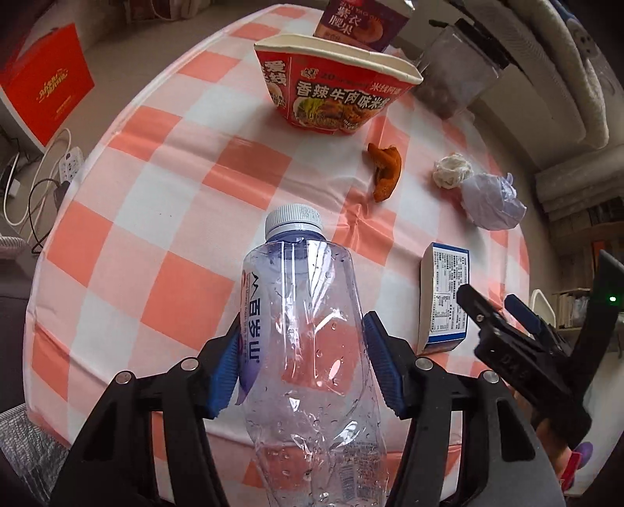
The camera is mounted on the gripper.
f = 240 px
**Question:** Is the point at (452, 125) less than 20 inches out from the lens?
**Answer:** Yes.

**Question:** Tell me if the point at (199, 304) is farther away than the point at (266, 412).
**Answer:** Yes.

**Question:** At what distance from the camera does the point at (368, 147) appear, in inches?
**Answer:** 8.4 inches.

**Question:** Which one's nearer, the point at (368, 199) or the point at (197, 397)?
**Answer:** The point at (197, 397).

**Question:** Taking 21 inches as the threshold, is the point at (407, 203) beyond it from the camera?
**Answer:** No.

